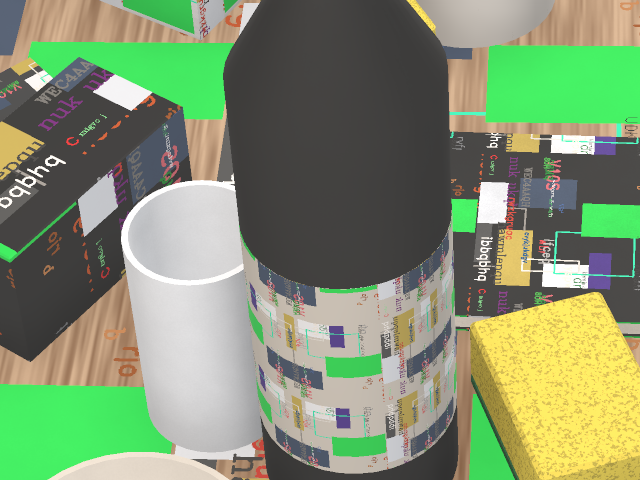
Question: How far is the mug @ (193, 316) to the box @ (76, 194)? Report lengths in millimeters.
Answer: 118 mm

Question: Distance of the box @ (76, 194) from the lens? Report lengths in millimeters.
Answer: 1173 mm

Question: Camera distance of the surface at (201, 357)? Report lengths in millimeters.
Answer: 1104 mm

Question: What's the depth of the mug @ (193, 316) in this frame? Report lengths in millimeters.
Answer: 1086 mm

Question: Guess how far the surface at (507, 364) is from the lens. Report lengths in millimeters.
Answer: 1124 mm

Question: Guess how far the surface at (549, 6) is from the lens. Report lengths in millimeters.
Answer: 1353 mm

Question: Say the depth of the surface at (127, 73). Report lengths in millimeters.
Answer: 1341 mm

